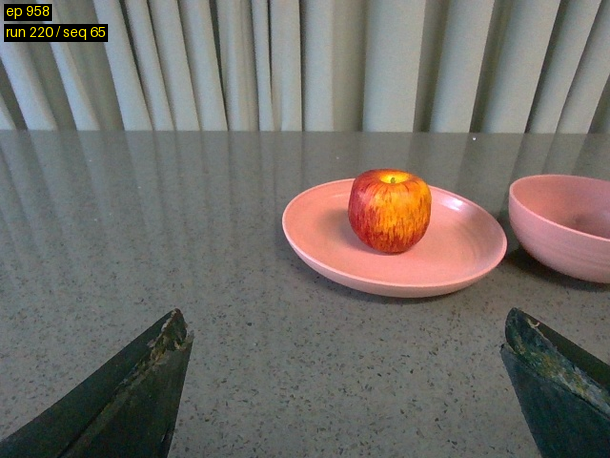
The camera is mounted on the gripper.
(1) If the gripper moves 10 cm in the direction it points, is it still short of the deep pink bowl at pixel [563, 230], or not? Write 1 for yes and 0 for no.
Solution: 1
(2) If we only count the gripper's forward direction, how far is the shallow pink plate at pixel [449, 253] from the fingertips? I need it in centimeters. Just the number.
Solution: 20.4
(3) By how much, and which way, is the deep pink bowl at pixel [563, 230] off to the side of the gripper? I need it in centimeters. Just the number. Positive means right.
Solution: 17.5
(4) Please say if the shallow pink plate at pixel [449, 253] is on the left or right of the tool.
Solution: right
